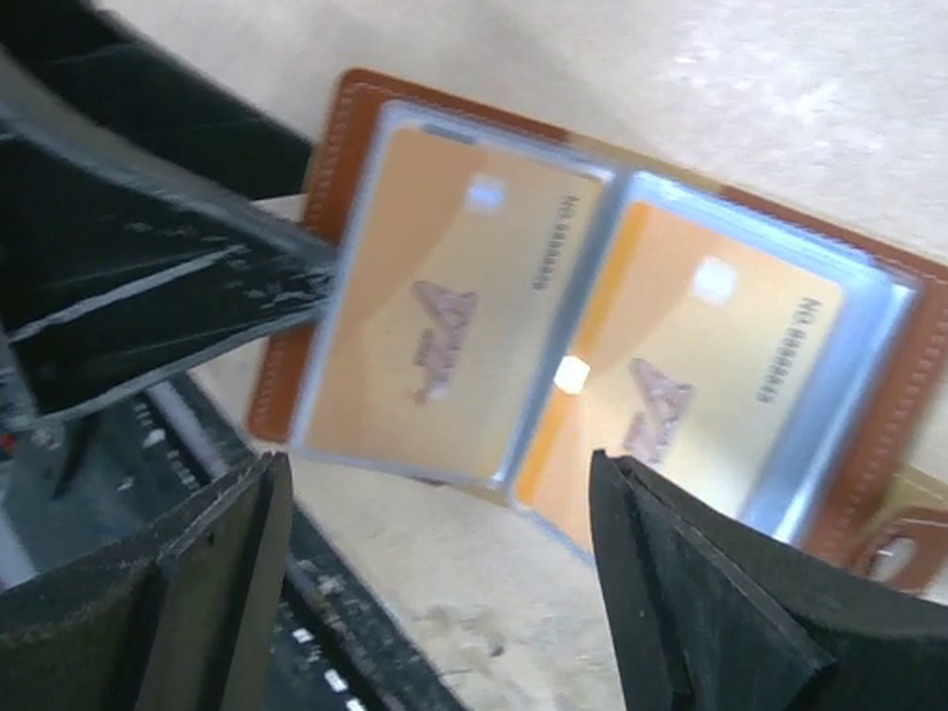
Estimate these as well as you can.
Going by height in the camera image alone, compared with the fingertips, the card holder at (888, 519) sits lower.
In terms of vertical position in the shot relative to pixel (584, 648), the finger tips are further up.
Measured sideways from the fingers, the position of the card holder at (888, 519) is 9 centimetres right.
